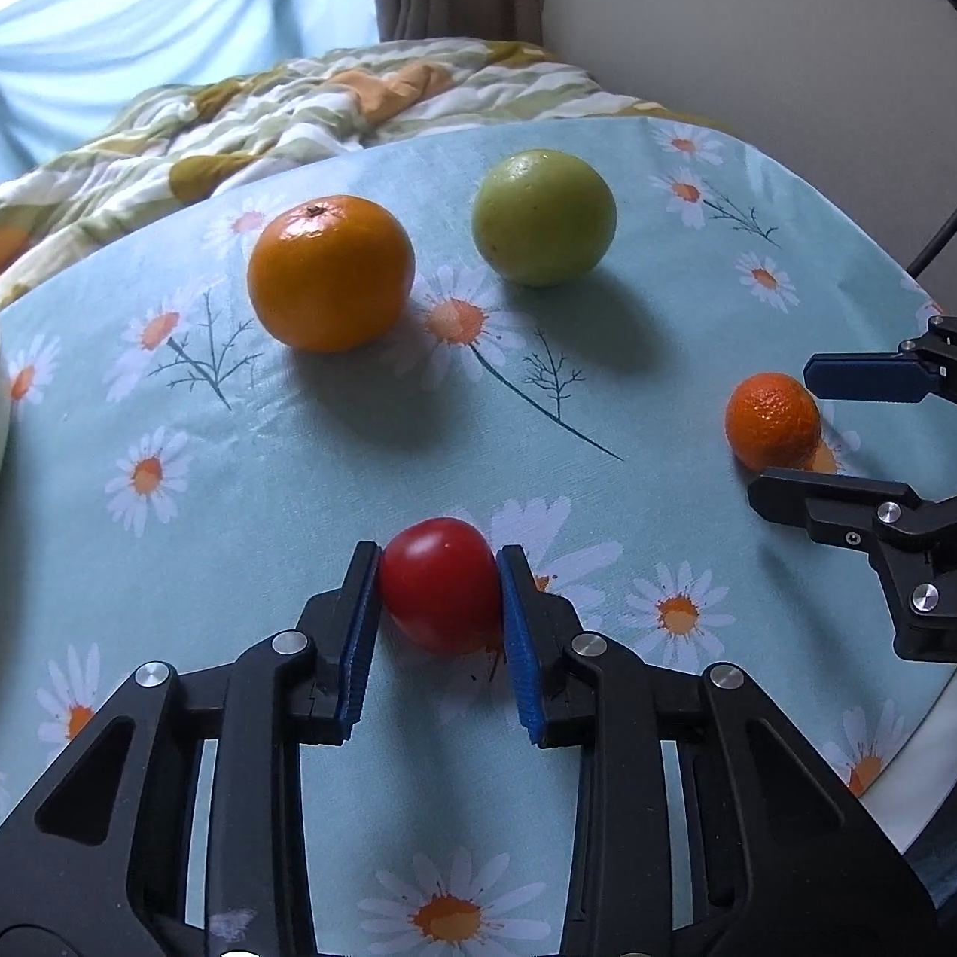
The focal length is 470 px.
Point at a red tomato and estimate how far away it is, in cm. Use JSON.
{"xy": [441, 588], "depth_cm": 10.3}
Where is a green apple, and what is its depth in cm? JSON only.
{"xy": [541, 211], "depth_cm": 14.2}
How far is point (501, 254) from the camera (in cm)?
15.7
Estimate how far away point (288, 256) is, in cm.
13.0
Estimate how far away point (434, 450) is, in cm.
14.7
